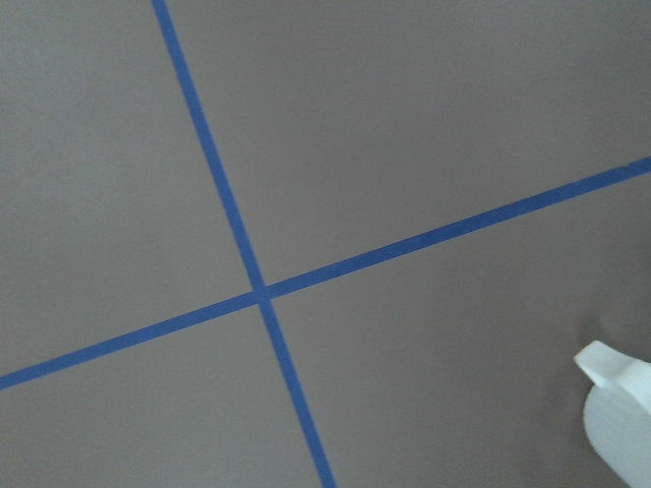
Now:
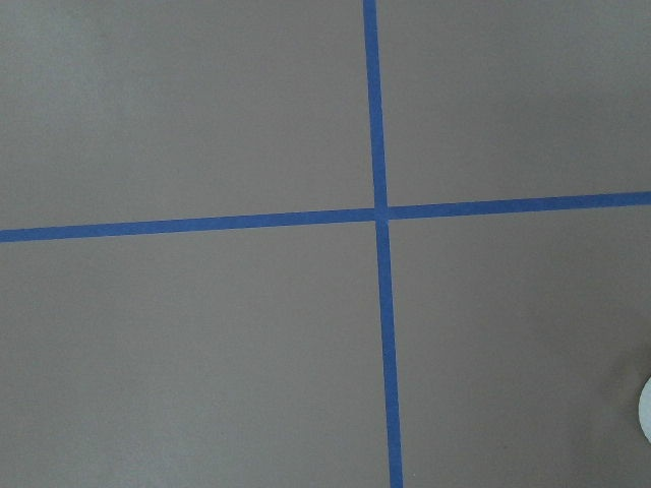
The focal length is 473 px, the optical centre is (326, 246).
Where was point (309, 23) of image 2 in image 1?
[137, 123]
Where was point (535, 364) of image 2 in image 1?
[462, 409]
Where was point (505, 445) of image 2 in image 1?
out of view
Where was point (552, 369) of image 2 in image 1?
[482, 410]
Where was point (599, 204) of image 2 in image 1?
[481, 224]
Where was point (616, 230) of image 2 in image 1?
[507, 245]
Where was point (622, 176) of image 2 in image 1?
[496, 187]
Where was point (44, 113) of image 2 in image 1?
out of view
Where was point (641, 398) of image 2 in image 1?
[585, 418]
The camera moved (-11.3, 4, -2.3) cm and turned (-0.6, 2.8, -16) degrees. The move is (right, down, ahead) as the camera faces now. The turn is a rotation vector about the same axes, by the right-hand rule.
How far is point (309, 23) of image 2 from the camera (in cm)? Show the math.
Same point in image 1: (137, 123)
Lens distortion: small
Corrected for the turn = (137, 123) rotated by (0.6, -2.8, 16) degrees = (153, 64)
Disparity in x = 153 − 309 = -156 px
Pixels from centre = 153 − 326 = -173 px
Depth = (focal length × move right − pixels from centre × move ahead) / disparity = (473 × (-11.3) − (-173) × (-2.3)) / (-156) = (-5344.9 − 397.9) / (-156) = -5742.8 / (-156) = 36.8 cm
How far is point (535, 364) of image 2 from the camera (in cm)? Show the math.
Same point in image 1: (462, 409)
Lens distortion: small
Corrected for the turn = (462, 409) rotated by (0.6, -2.8, 16) degrees = (389, 429)
Disparity in x = 389 − 535 = -146 px
Pixels from centre = 389 − 326 = 63 px
Depth = (focal length × move right − pixels from centre × move ahead) / disparity = (473 × (-11.3) − 63 × (-2.3)) / (-146) = (-5344.9 − (-144.9)) / (-146) = -5200 / (-146) = 35.6 cm
